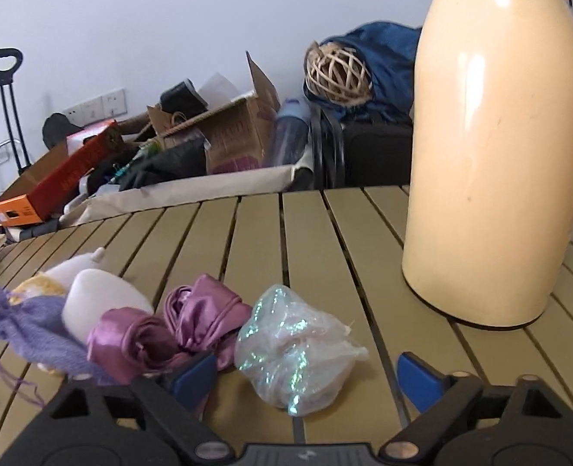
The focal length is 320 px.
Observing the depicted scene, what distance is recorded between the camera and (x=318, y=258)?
1.016 ft

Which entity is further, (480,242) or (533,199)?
(480,242)

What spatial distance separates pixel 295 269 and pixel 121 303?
0.162 metres

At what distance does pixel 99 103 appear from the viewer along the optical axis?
913 millimetres

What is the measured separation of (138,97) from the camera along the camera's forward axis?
3.031ft

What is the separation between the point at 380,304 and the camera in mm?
240

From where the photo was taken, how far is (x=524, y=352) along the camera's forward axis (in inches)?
6.72

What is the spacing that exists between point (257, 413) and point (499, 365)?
0.161 meters

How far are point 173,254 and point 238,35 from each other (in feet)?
2.688

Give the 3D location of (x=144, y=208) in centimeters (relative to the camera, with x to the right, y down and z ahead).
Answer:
(-24.1, -4.7, 51.2)

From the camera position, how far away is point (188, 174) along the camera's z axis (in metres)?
0.533

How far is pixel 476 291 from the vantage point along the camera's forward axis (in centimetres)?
19.2

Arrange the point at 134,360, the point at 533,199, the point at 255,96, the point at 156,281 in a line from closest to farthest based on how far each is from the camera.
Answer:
the point at 134,360 → the point at 533,199 → the point at 156,281 → the point at 255,96

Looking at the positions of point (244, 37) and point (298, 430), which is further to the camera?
point (244, 37)

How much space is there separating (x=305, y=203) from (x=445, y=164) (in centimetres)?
26.0

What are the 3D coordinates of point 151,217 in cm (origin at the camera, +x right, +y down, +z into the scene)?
(-20.5, -2.8, 46.1)

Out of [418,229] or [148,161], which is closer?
[418,229]

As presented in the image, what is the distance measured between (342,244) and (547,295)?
0.209 meters

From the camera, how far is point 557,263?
17.6cm

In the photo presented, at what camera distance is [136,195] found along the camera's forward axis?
519 millimetres

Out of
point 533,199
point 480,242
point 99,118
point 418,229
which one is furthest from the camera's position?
point 99,118

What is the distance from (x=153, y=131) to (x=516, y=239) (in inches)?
35.33

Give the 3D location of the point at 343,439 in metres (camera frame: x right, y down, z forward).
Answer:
(0.029, 0.108, 0.143)
